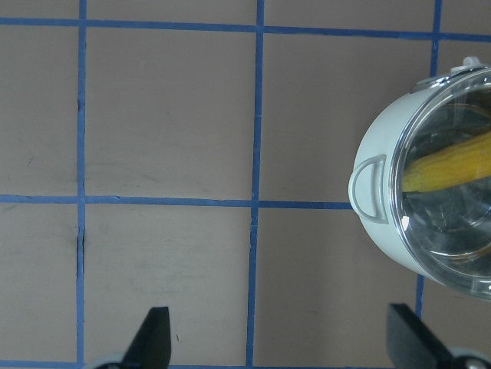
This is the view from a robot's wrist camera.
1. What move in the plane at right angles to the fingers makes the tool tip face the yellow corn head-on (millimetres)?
Right by 231 mm and up by 57 mm.
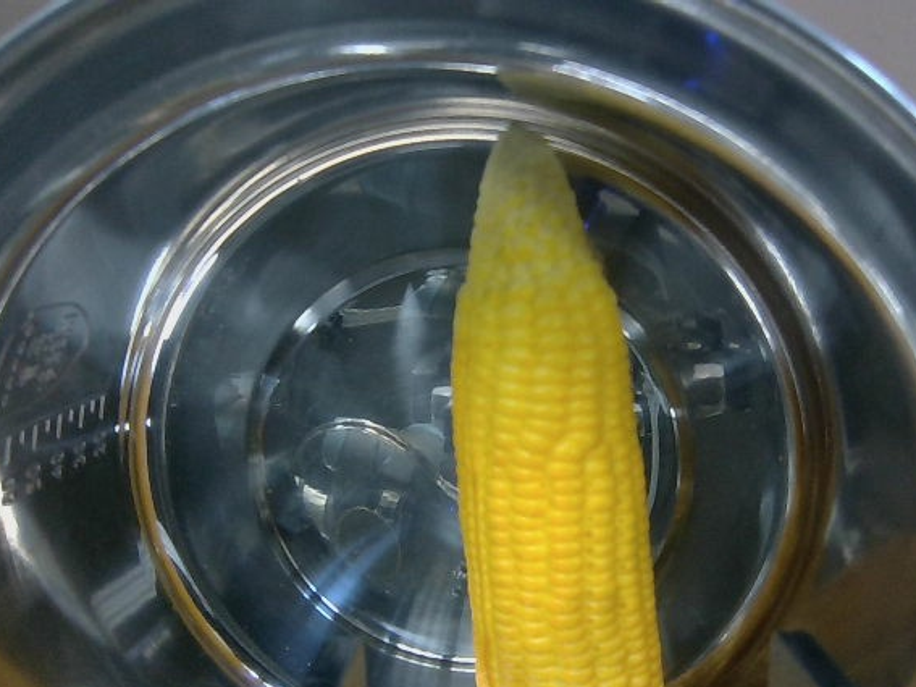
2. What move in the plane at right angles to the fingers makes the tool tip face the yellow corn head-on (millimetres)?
Left by 2 mm and up by 44 mm.
